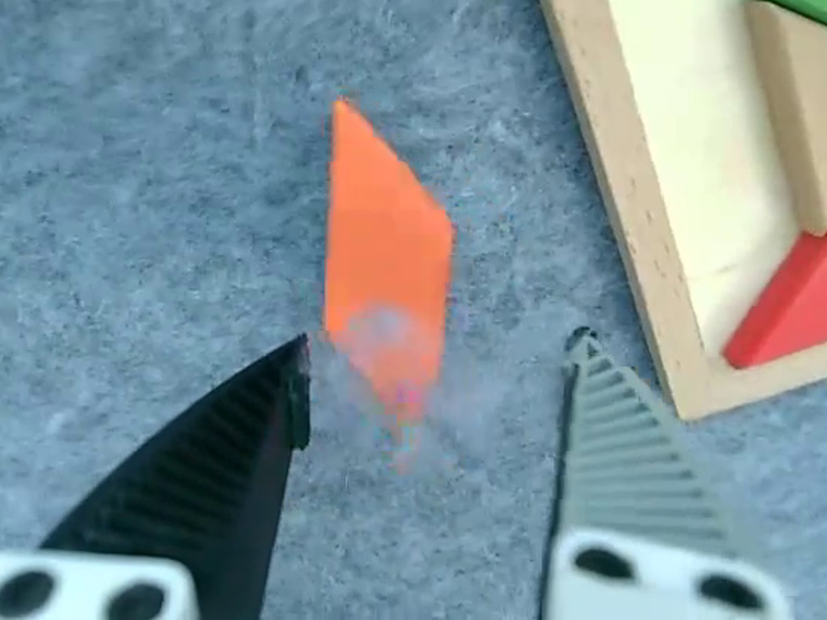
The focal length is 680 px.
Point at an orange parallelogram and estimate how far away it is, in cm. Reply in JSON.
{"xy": [387, 267], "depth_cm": 14.0}
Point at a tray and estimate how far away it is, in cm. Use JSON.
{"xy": [614, 138], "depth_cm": 12.8}
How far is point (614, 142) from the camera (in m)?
0.128
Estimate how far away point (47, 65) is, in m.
0.133
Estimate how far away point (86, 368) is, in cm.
15.9
